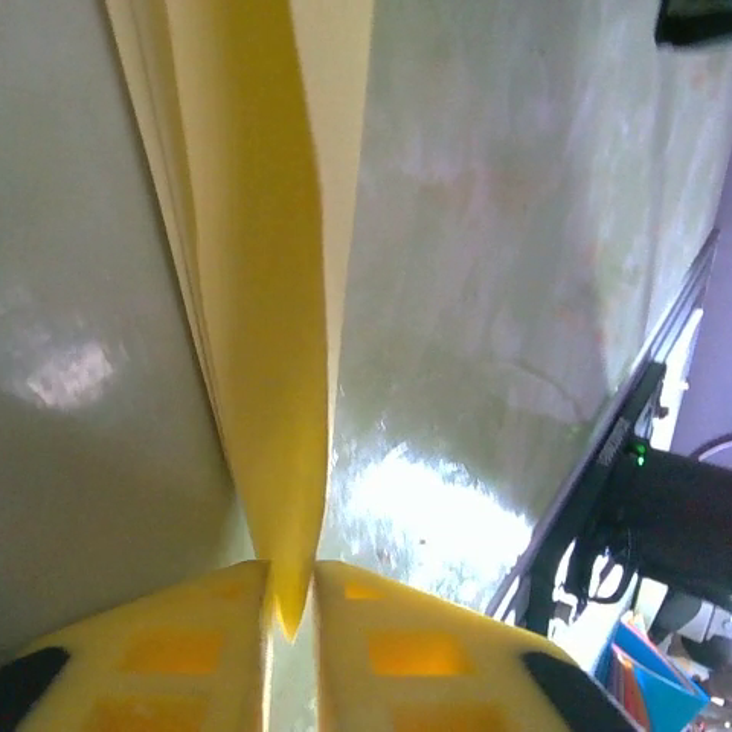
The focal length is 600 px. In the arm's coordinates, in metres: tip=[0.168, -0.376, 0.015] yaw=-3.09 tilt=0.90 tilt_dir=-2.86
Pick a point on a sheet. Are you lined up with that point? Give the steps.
Sheet: pixel (269, 304)
Where the gripper would land if it went straight down: (290, 552)
Gap right in the image ≈ -0.006 m
Gap up in the image ≈ 0.041 m
Image right, in the arm's axes = (cos(yaw), sin(yaw)) = (cos(-3.09), sin(-3.09)) = (-0.999, -0.052)
Image up, in the arm's axes = (-sin(yaw), cos(yaw)) = (0.052, -0.999)
Move = gap right × image right + gap up × image up = -0.006 × (-0.999, -0.052) + 0.041 × (0.052, -0.999) = (0.008, -0.041) m
New position = tip + move = (0.168, -0.376) + (0.008, -0.041) = (0.176, -0.417) m
Length of the move = √(0.008² + (-0.041)²) = 0.042 m
Lined up (within 0.02 m)? 0.042 ≥ 0.02, so no
